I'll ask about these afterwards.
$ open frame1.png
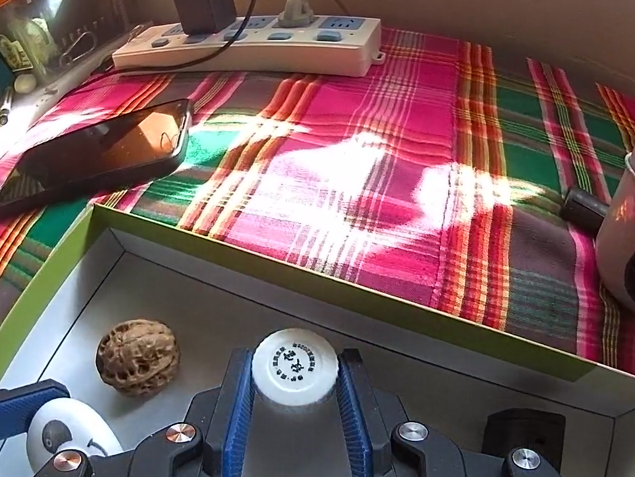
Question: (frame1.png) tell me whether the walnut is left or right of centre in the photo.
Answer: Left

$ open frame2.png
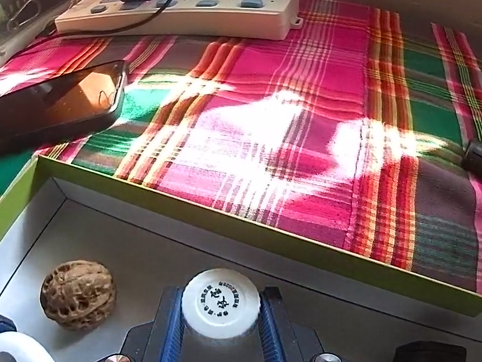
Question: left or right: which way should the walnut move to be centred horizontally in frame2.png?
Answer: Right

